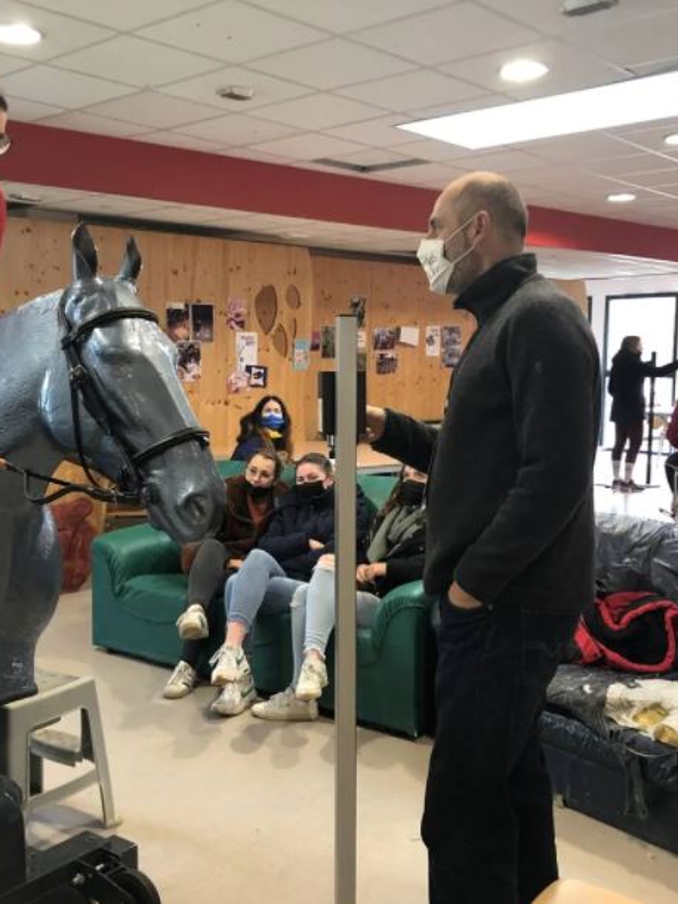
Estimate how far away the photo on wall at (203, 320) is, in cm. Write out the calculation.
Edges: (202, 302), (202, 342)
Physical size ~ 33.5 cm
Size in the image = 342 - 302 = 40 px
Focal length ~ 910 px
Depth = focal length * physical size / size in the image = 910 * 33.5 / 40 = 762.1 cm
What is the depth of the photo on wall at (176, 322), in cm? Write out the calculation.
Edges: (176, 303), (179, 341)
Physical size ~ 31.9 cm
Size in the image = sqrt((179 - 176)**2 + (341 - 303)**2) = 38 px
Depth = focal length * physical size / size in the image = 910 * 31.9 / 38 = 763.9 cm
